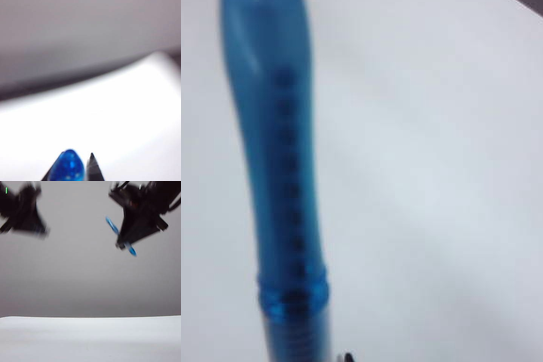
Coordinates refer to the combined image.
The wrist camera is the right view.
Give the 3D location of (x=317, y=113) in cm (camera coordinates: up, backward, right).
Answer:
(5.9, -37.8, -3.9)

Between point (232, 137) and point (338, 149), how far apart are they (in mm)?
101

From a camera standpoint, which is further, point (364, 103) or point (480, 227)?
point (364, 103)

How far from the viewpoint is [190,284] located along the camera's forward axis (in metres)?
0.35

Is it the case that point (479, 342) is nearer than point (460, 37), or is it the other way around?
point (479, 342)

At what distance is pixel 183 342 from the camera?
339 millimetres

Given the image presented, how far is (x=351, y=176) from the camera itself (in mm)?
354

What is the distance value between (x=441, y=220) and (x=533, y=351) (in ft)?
0.36

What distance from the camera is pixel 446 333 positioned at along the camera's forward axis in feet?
1.00

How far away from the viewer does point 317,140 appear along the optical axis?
370 mm

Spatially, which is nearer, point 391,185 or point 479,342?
point 479,342

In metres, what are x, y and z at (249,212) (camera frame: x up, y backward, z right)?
(-0.027, -0.361, -0.095)

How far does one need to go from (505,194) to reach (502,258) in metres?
0.05

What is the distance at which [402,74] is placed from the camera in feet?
1.22

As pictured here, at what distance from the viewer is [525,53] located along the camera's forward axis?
354 mm

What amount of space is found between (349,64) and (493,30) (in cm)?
12.5

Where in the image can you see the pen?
(280,159)

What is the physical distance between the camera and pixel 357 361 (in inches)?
12.13
